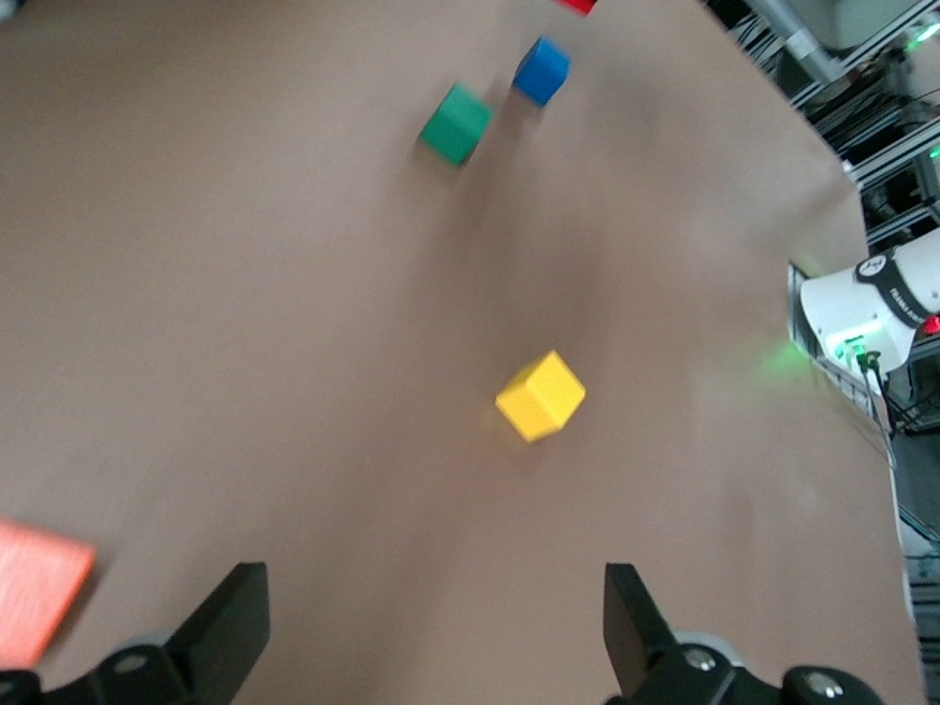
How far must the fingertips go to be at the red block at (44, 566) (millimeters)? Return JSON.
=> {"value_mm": 220}
